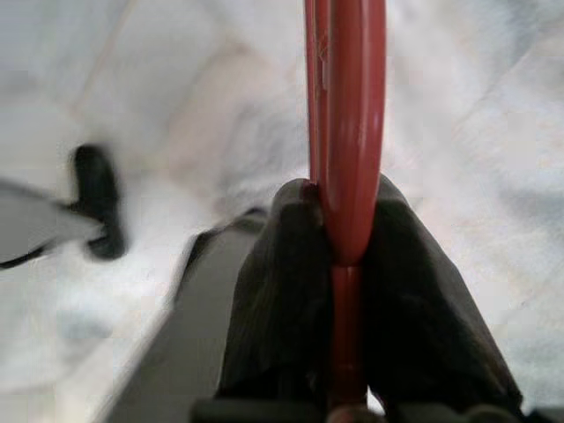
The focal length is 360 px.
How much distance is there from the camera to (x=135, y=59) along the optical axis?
1.894 ft

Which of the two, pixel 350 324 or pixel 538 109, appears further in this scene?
pixel 538 109

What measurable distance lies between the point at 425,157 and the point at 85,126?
57.7 centimetres

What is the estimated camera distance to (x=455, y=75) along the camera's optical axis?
0.606 m

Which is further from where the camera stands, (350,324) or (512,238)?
(512,238)

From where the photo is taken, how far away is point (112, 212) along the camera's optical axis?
602mm

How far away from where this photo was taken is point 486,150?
0.626m

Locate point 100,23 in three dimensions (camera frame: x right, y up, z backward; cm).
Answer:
(-29.1, 29.5, -56.8)

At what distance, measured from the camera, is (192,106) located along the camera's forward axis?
23.28 inches

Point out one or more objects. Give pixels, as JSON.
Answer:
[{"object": "red hanger", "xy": [345, 133]}]

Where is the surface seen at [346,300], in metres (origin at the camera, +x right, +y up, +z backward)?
(0.011, -0.016, -0.063)

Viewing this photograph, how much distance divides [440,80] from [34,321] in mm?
830

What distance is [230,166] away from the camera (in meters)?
0.609

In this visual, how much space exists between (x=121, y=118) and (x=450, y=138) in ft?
1.838

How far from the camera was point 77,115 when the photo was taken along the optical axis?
584mm

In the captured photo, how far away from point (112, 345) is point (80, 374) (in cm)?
8.4

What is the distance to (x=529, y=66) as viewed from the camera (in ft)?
2.007
